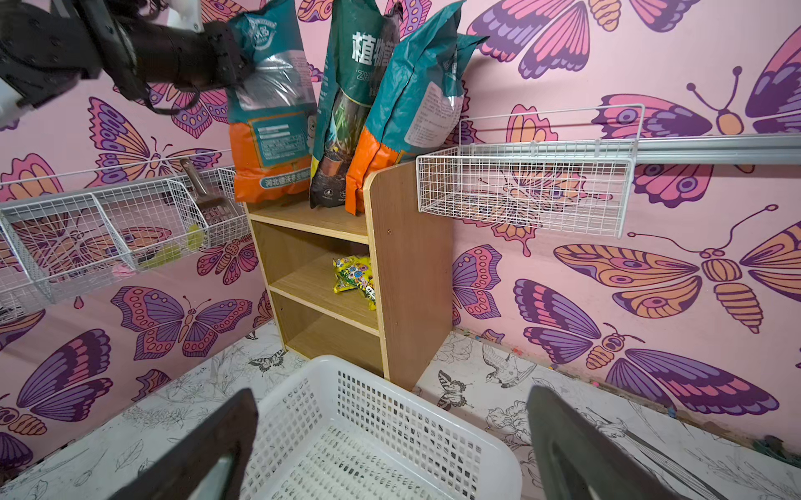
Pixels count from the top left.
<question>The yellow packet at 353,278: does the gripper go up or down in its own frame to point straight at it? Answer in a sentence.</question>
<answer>You'd move down.</answer>
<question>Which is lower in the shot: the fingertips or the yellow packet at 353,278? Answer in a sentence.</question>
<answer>In the shot, the fingertips appear lower than the yellow packet at 353,278.</answer>
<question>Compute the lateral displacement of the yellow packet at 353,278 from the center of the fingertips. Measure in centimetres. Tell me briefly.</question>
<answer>Close to 7.8 cm to the left.</answer>
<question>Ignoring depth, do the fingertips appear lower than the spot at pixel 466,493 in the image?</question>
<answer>No.</answer>
